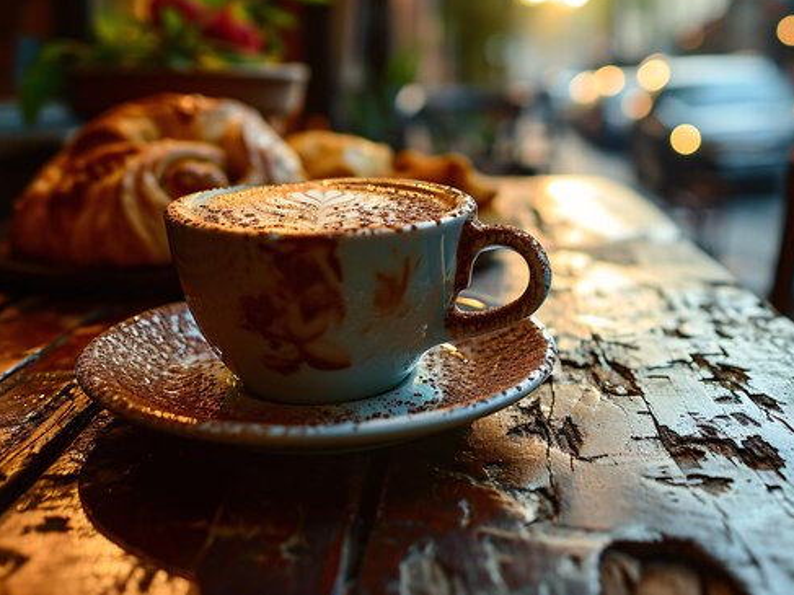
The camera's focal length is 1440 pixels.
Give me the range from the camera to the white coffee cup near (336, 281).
Approximately 44.2cm.
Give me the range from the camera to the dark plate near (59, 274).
Approximately 63.6cm.
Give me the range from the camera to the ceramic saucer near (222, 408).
Approximately 46.2cm.
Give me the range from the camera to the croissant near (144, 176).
Approximately 63.6cm.
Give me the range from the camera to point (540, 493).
Approximately 43.1cm.
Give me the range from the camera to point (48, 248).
Approximately 66.1cm.
